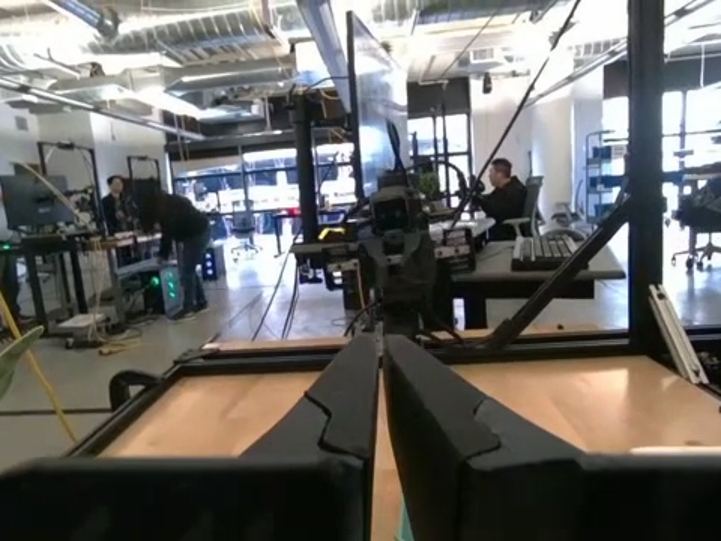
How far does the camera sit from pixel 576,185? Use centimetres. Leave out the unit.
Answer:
489.0
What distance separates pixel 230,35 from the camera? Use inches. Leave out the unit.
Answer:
162.9
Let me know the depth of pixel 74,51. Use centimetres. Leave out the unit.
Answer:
406.8
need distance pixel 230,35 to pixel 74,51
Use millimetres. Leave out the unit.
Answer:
1361
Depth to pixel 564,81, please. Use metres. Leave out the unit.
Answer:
4.801
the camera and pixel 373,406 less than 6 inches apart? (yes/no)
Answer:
Yes
